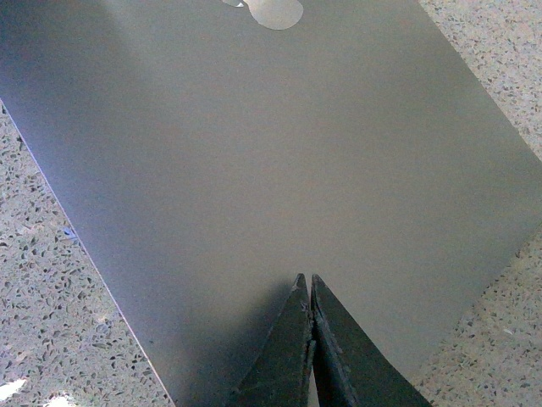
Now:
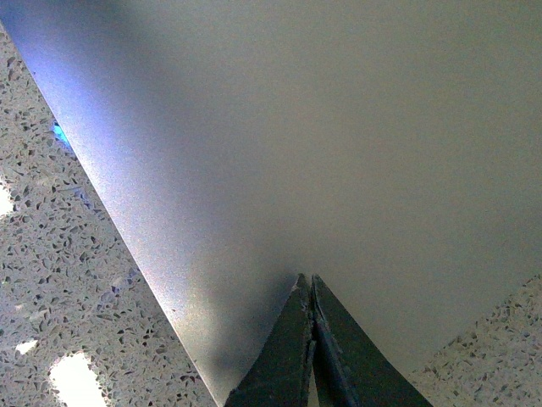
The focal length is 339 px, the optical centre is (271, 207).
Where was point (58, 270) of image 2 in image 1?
[60, 307]
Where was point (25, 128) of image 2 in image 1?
[33, 189]
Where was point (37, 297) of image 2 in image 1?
[41, 331]
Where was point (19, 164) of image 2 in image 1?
[27, 219]
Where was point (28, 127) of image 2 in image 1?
[35, 188]
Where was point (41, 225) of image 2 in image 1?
[45, 270]
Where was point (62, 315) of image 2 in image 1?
[62, 346]
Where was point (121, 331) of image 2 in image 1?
[113, 358]
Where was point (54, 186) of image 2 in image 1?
[57, 236]
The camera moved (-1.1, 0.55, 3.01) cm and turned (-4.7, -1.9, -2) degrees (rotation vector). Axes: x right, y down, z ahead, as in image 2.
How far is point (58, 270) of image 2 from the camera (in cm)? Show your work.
Match in image 1: (60, 307)
Lens distortion: small
With the camera's turn undone = (60, 307) rotated by (4.7, 1.9, 2) degrees = (76, 269)
Parallax in x = 76 - 58 = 18 px
Pixels from centre = 76 - 271 = -195 px
Depth = (focal length × move right - pixels from centre × move ahead) / parallax = (339 × (-1.1) - (-195) × 3.01) / 18 = (-372.9 - (-586.95)) / 18 = 214.05 / 18 = 11.9 cm
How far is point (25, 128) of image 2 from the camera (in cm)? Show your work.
Match in image 1: (33, 189)
Lens distortion: small
With the camera's turn undone = (33, 189) rotated by (4.7, 1.9, 2) degrees = (49, 154)
Parallax in y = 154 - 128 = 26 px
Pixels from centre = 154 - 207 = -53 px
Depth = (focal length × move down - pixels from centre × move ahead) / parallax = (339 × 0.55 - (-53) × 3.01) / 26 = (186.45 - (-159.53)) / 26 = 345.98 / 26 = 13.3 cm
